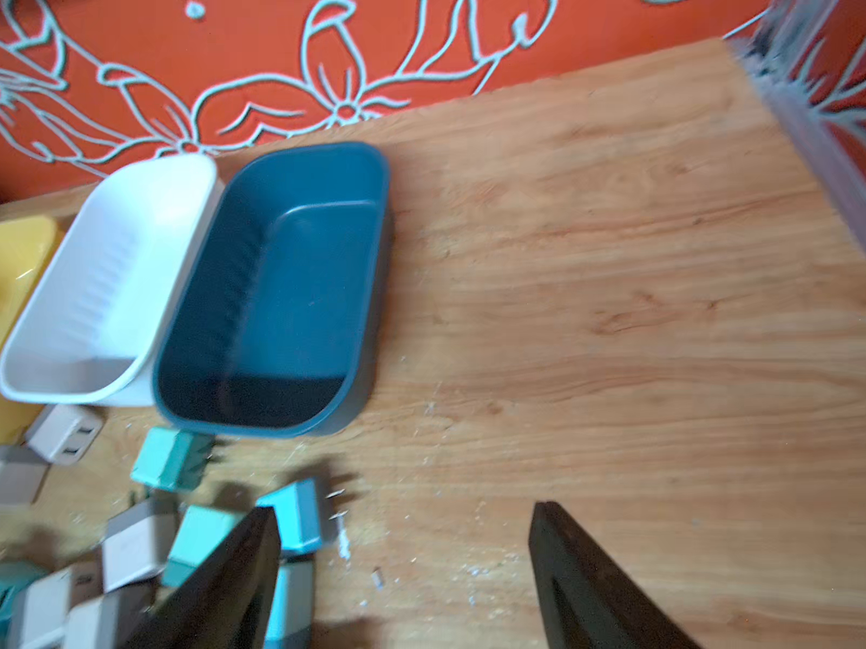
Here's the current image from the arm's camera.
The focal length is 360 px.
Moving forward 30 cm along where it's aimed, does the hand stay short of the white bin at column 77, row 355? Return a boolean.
false

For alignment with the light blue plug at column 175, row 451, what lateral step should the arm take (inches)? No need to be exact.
left by 7 in

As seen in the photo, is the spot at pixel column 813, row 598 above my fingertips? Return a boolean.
false

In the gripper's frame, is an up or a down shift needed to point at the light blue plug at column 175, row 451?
down

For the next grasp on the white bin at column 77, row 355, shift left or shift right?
left

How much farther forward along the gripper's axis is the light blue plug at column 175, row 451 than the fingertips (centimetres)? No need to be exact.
15 cm

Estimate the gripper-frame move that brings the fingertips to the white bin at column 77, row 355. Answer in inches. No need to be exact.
left by 13 in, down by 4 in and forward by 10 in

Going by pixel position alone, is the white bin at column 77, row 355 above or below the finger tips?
above

